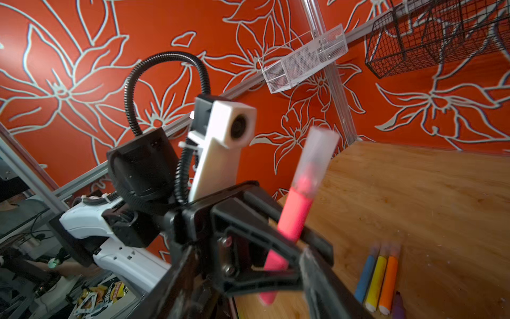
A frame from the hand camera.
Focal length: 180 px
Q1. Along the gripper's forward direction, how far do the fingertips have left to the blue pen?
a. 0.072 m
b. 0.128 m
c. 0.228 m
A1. b

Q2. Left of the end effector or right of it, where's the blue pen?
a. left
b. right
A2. b

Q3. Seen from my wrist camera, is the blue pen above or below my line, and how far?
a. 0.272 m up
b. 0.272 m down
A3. b

